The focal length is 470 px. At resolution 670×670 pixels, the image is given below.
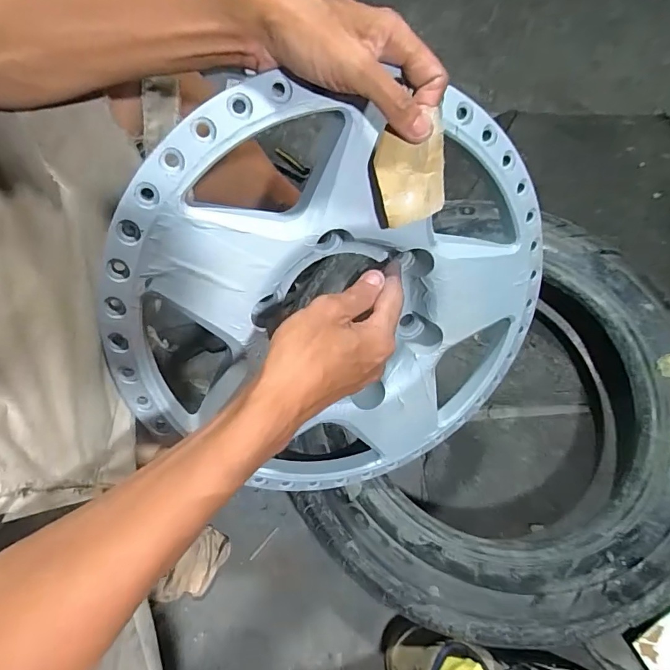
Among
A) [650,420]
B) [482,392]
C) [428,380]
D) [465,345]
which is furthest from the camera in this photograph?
[465,345]

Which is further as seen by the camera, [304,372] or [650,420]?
[650,420]

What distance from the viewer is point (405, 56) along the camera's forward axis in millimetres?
306

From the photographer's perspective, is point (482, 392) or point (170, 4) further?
point (482, 392)

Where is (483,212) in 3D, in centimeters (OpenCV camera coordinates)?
(20.0, -16.5, 62.6)

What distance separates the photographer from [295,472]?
0.454 meters

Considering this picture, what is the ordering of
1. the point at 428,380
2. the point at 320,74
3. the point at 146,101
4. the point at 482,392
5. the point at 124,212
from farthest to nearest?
1. the point at 482,392
2. the point at 428,380
3. the point at 146,101
4. the point at 124,212
5. the point at 320,74

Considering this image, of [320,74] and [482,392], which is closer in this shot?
[320,74]

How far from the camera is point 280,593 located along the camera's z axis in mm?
574

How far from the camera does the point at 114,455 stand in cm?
36.6

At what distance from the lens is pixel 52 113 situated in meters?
0.315

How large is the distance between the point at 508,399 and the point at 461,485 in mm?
149

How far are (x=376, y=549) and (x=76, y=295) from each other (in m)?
0.359

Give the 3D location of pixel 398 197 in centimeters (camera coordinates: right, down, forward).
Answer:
(4.4, -9.6, 32.4)

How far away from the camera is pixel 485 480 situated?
636 mm

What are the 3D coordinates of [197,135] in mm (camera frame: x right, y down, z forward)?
(-91, -132, 308)

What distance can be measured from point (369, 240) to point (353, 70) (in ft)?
0.410

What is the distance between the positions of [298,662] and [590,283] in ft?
1.954

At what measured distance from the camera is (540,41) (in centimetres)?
107.9

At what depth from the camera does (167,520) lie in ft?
0.800

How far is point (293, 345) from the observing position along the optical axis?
28.8cm

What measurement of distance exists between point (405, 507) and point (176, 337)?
1.298 ft

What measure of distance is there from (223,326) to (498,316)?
9.69 inches
